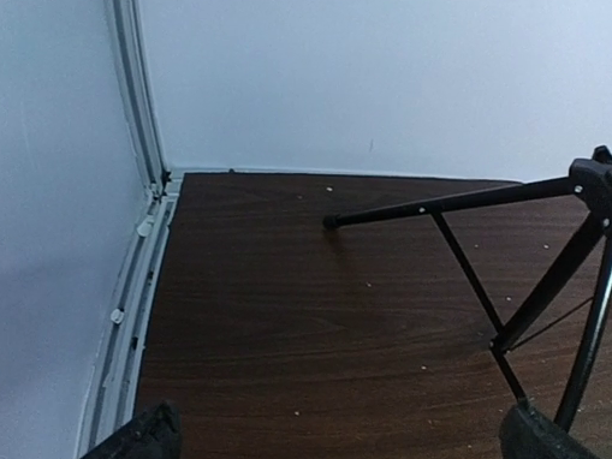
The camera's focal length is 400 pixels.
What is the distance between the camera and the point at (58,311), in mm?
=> 323 millimetres.
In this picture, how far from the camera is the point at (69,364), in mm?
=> 332 millimetres.
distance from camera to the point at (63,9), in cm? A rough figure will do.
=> 29 centimetres.
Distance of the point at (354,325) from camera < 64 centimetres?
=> Yes.
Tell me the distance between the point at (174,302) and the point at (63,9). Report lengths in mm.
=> 314 millimetres.
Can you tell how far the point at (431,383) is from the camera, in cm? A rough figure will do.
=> 36 centimetres.
